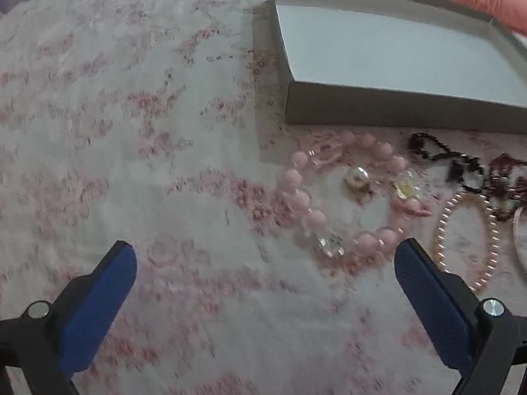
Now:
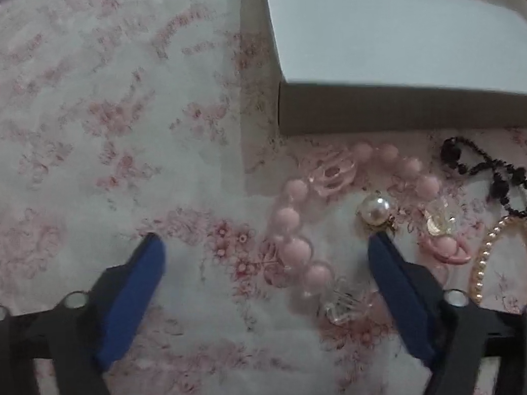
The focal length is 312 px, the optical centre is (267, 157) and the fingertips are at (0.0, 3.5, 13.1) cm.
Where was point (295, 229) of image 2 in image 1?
[298, 185]
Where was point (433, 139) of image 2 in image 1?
[402, 134]
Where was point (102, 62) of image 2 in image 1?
[136, 61]
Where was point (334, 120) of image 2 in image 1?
[327, 112]
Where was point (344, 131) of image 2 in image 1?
[333, 123]
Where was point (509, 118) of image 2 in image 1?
[469, 122]
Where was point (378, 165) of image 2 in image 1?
[359, 149]
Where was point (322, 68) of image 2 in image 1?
[322, 73]
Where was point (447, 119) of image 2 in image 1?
[415, 120]
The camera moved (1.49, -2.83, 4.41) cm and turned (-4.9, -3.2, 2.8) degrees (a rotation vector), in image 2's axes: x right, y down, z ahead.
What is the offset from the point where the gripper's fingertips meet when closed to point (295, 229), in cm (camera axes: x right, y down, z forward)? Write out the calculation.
Same point in image 1: (298, 185)
Lens distortion: small
Corrected for the turn = (298, 185) rotated by (4.9, 3.2, -2.8) degrees = (316, 156)
Parallax in y = 156 - 229 = -73 px
Pixels from centre = 156 - 157 = -1 px
Depth = (focal length * move down - pixels from centre * move ahead) / parallax = (312 * (-2.83) - (-1) * 4.41) / (-73) = (-882.96 - (-4.41)) / (-73) = -878.55 / (-73) = 12.0 cm
Right of the camera = (x - centre x) * depth / focal length = (295 - 267) * 12.0 / 312 = 1.1 cm
Down from the camera = (y - centre y) * depth / focal length = (229 - 157) * 12.0 / 312 = 2.8 cm
From the fingertips = (right, down, depth) - fingertips = (1.1, 2.8, 12.0) - (0.0, 3.5, 13.1) = (1.1, -0.7, -1.1) cm
Between the fingers? yes
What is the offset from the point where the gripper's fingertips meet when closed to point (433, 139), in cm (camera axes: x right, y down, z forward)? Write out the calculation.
Same point in image 1: (402, 134)
Lens distortion: noticeable, but triangulation still works here
Corrected for the turn = (402, 134) rotated by (4.9, 3.2, -2.8) degrees = (423, 99)
Parallax in y = 99 - 139 = -40 px
Pixels from centre = 99 - 157 = -58 px
Depth = (focal length * move down - pixels from centre * move ahead) / parallax = (312 * (-2.83) - (-58) * 4.41) / (-40) = (-882.96 - (-255.78)) / (-40) = -627.18 / (-40) = 15.7 cm
Right of the camera: about 9.3 cm
Down from the camera: about -1.0 cm
From the fingertips = (right, down, depth) - fingertips = (9.3, -1.0, 15.7) - (0.0, 3.5, 13.1) = (9.3, -4.5, 2.6) cm
Between the fingers? no
